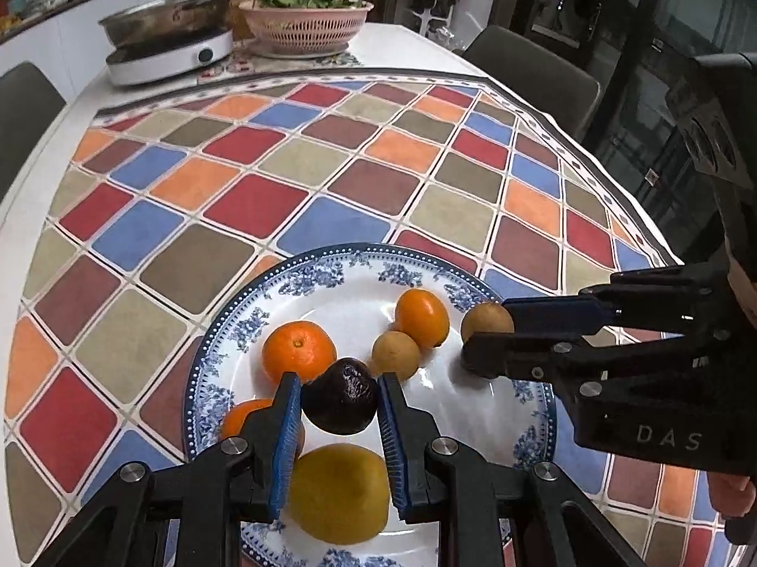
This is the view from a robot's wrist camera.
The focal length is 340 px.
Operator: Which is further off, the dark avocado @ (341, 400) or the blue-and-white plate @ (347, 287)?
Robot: the blue-and-white plate
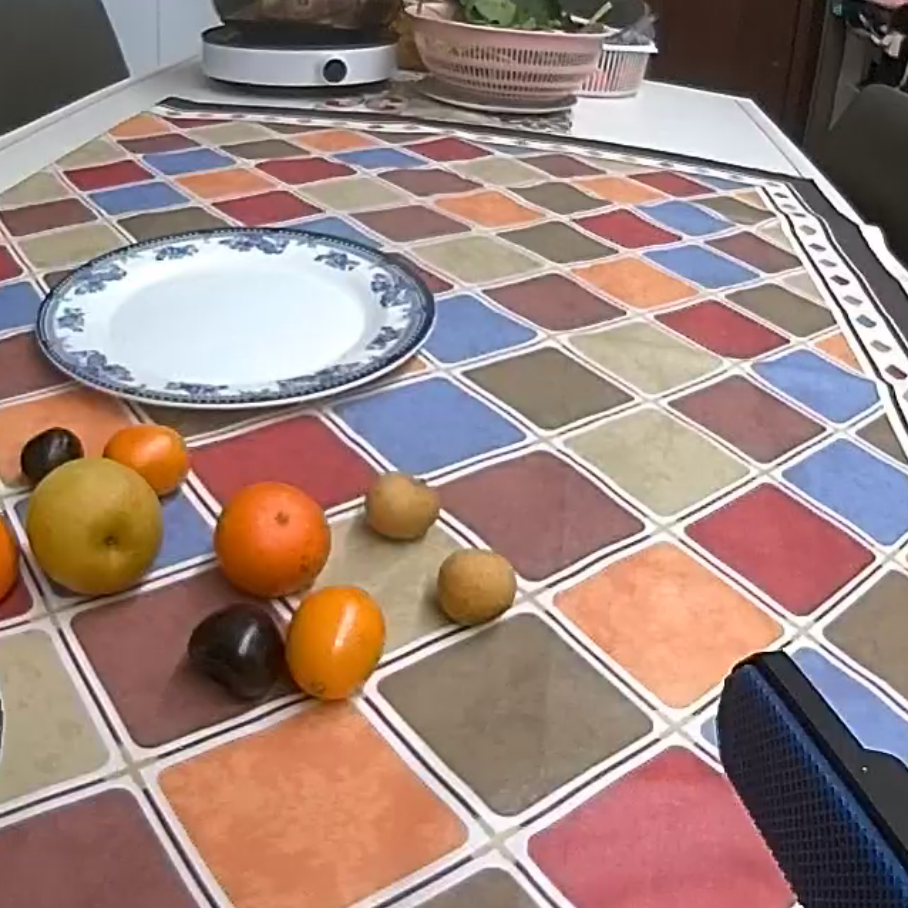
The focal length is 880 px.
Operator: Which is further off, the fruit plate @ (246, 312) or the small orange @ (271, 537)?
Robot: the fruit plate
